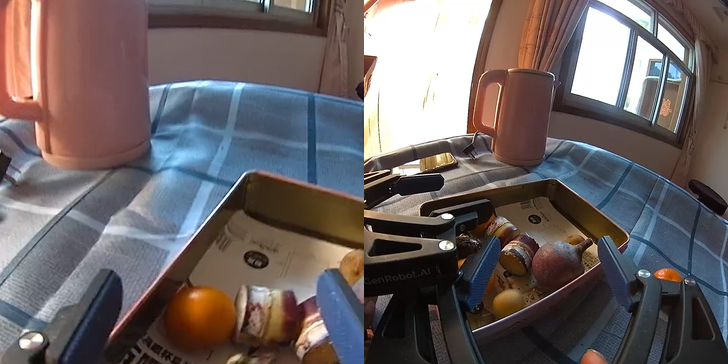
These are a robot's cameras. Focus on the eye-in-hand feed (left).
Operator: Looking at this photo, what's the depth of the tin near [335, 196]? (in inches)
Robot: 9 in
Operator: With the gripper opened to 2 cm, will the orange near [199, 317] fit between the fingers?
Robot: no
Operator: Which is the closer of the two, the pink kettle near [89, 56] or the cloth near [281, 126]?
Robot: the pink kettle
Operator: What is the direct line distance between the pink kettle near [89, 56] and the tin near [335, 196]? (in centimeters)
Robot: 26 cm
